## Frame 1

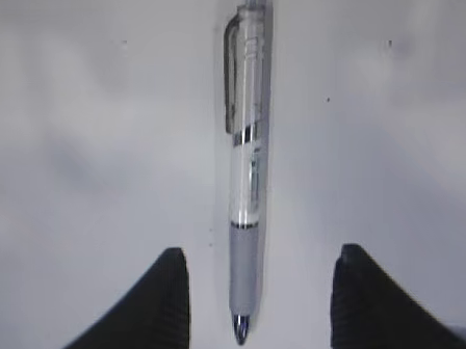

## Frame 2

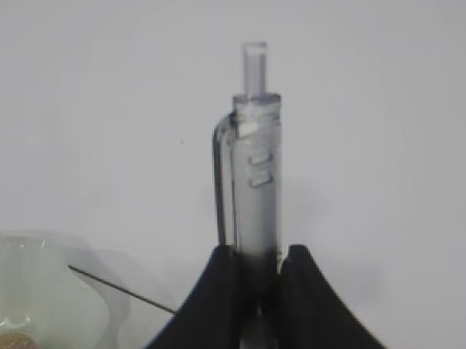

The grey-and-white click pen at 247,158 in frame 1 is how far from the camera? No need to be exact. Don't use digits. twenty-one centimetres
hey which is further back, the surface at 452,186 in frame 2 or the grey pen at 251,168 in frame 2 the surface at 452,186 in frame 2
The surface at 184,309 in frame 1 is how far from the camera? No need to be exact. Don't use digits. eleven centimetres
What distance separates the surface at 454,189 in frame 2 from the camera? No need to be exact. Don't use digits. forty-six centimetres
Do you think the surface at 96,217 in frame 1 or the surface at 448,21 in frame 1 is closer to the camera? the surface at 448,21 in frame 1
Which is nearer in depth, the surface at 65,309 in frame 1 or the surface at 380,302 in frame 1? the surface at 380,302 in frame 1
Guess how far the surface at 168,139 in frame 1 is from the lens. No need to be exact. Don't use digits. twenty-two centimetres
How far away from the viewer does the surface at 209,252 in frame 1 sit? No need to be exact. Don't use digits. twenty-two centimetres
